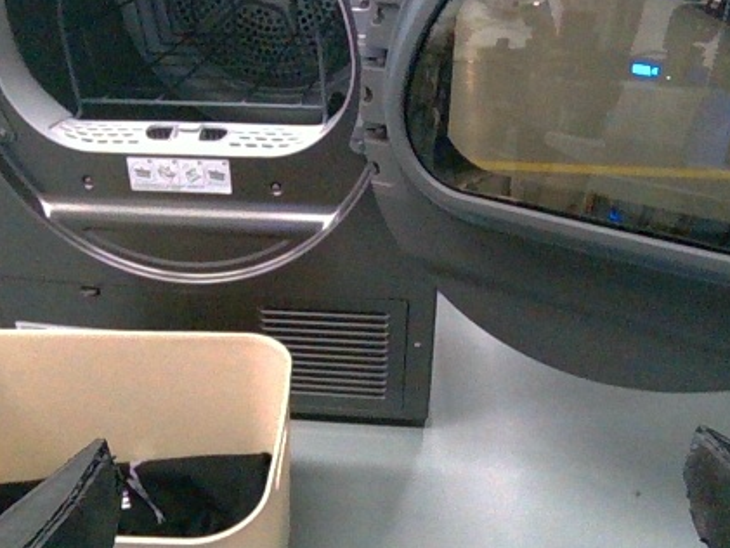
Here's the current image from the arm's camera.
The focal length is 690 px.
Q1. Say the depth of the spot at (x=425, y=500). (in mm) Roughly is fine.
A1. 795 millimetres

Q2. How far do you reckon the spot at (x=417, y=503) is from the spot at (x=323, y=427) in mm? Roughly is fine.
A2. 177 millimetres

Q3. distance from camera to the spot at (x=408, y=52) in mm? Roughly is fine.
A3. 577 millimetres

Q4. What distance is the spot at (x=323, y=427) from the camera at in mm? Roughly is fine.
A4. 911 millimetres

Q5. Which one is more distant from the lens: the spot at (x=713, y=460) or the spot at (x=6, y=238)?
A5. the spot at (x=6, y=238)

Q6. What's the camera's distance to the spot at (x=417, y=503) in mm? Roughly is fine.
A6. 791 millimetres

Q7. How far does the camera sit from the spot at (x=285, y=186) in mm? Roughly is fine.
A7. 767 millimetres

